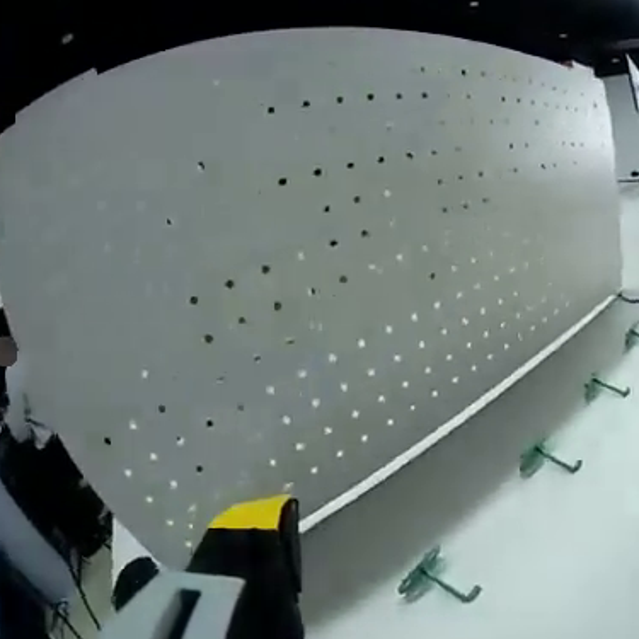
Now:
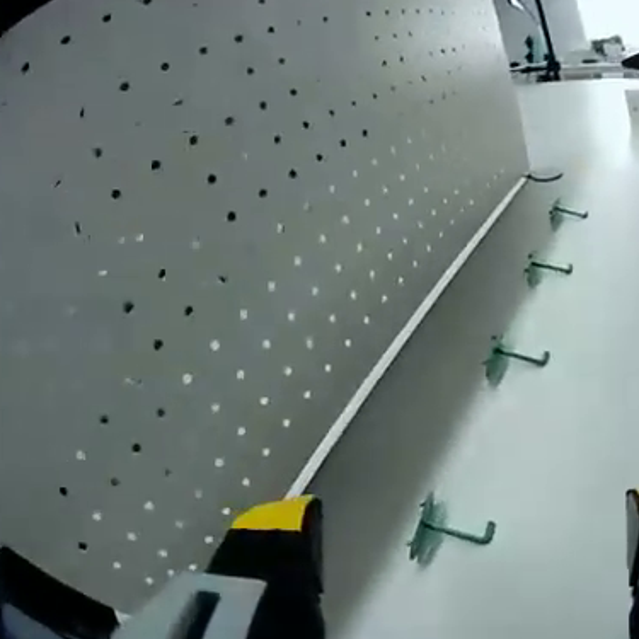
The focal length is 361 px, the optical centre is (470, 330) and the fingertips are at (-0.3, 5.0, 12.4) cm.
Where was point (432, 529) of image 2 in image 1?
[427, 576]
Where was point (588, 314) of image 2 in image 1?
[633, 434]
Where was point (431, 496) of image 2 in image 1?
[437, 549]
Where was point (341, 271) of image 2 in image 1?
[422, 347]
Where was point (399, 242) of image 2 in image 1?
[480, 335]
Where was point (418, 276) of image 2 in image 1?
[489, 369]
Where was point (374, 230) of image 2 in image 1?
[460, 319]
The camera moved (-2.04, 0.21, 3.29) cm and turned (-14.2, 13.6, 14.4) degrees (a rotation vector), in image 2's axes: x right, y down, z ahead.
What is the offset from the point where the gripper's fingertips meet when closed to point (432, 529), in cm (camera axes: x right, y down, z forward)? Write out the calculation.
In image 1: (427, 576)
Lens distortion: too large to triangulate
Depth ≈ 19.4 cm
Right of the camera ≈ -2.3 cm
Down from the camera ≈ 12.0 cm
Offset = (right, down, depth) - fingertips = (-2.3, 12.0, 19.4) - (-0.3, 5.0, 12.4) = (-2.0, 7.0, 7.0) cm
Between the fingers? no
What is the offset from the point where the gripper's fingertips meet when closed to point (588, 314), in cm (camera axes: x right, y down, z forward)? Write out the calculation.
In image 1: (633, 434)
Lens distortion: too large to triangulate
Depth ≈ 29.7 cm
Right of the camera ≈ 10.1 cm
Down from the camera ≈ -1.4 cm
Offset = (right, down, depth) - fingertips = (10.1, -1.4, 29.7) - (-0.3, 5.0, 12.4) = (10.4, -6.4, 17.3) cm
Between the fingers? no
